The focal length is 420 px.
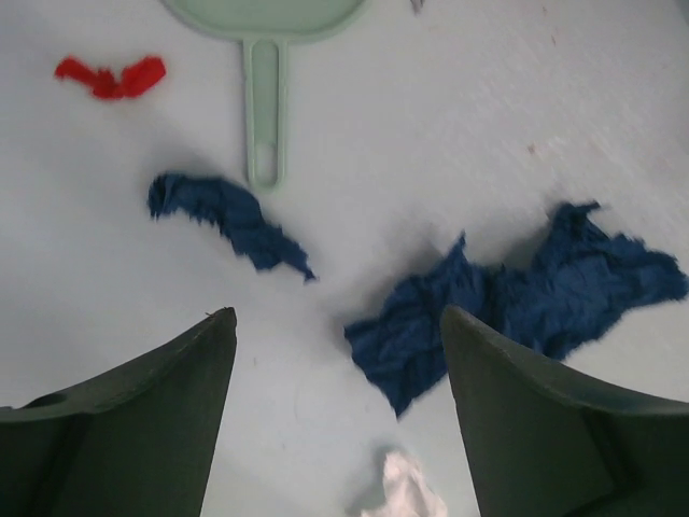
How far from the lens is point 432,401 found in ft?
0.961

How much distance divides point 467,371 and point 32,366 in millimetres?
295

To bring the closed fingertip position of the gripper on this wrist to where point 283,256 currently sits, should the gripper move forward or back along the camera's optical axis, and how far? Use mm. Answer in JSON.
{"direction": "forward", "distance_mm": 97}

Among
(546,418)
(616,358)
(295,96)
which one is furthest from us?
(616,358)

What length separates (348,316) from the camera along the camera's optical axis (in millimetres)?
271

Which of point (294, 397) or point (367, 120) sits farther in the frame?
point (294, 397)

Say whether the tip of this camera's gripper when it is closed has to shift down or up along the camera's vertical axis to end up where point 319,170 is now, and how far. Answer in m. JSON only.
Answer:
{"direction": "up", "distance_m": 0.070}

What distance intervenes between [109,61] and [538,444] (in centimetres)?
26.0

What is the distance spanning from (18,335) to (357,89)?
0.266 m

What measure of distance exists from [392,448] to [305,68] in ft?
0.848

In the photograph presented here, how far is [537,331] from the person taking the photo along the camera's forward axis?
25.1 centimetres

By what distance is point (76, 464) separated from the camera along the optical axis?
6.0cm

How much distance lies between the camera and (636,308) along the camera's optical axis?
0.273 m

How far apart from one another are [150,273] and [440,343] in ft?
0.608

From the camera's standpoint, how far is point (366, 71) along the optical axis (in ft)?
0.743

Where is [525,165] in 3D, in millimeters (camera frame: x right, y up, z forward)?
(103, 56, 243)

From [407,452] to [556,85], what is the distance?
0.258 m

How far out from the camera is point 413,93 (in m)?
0.230

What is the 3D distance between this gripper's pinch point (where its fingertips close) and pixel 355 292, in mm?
117

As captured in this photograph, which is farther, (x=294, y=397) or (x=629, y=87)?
(x=294, y=397)

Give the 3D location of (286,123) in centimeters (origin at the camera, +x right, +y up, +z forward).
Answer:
(-3.4, 7.7, 23.4)

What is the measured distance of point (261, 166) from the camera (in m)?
0.241

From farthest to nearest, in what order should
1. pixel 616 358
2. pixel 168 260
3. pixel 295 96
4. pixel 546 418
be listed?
pixel 616 358 > pixel 168 260 > pixel 295 96 > pixel 546 418

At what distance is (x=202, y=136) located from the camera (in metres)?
0.235

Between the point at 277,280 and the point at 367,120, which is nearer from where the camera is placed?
the point at 367,120

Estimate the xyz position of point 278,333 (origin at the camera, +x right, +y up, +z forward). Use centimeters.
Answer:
(-4.6, -4.7, 27.4)

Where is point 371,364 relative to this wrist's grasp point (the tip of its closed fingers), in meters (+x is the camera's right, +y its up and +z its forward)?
(0.016, -0.044, 0.102)
